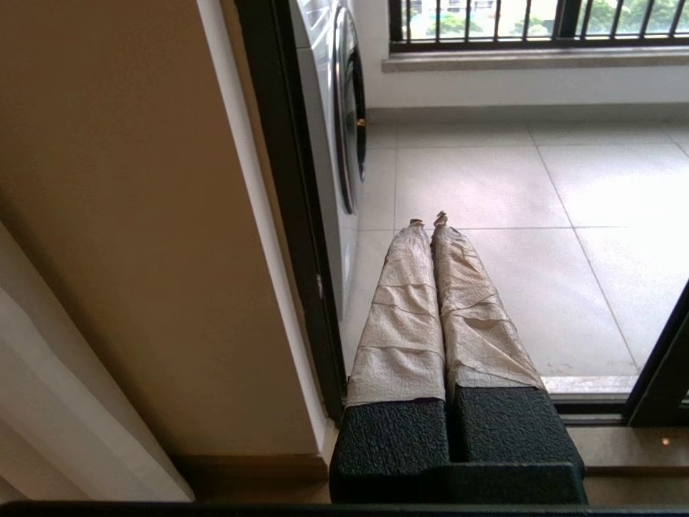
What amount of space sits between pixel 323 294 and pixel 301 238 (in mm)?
122

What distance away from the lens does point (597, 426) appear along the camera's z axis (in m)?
0.96

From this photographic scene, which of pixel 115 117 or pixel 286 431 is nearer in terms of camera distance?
pixel 115 117

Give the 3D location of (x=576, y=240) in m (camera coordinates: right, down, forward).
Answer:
(0.732, -0.058, 1.406)

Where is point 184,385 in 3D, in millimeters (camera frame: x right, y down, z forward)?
(-214, 171, 644)

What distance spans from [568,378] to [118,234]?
99.8 cm

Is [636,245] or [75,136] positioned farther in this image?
[636,245]

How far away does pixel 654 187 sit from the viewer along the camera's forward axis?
60.80 inches

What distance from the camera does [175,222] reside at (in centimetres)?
47.6

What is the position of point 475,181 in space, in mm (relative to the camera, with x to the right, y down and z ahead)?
(479, -282, 1667)

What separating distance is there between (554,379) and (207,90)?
3.263 ft

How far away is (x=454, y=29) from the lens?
1.96 metres

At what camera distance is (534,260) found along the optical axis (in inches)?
53.66

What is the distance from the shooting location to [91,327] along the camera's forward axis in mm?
549

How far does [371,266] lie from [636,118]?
1.38 metres

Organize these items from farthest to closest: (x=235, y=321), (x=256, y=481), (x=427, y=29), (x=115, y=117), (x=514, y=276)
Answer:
(x=427, y=29)
(x=514, y=276)
(x=256, y=481)
(x=235, y=321)
(x=115, y=117)

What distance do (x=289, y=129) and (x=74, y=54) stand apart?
20.1 centimetres

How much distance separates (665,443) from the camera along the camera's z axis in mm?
921

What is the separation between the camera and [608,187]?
1.57m

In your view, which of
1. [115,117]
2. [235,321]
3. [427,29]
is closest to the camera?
[115,117]

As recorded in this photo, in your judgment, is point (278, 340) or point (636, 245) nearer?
point (278, 340)

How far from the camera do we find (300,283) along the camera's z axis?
66.4 cm

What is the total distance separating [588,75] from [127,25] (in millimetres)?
1998
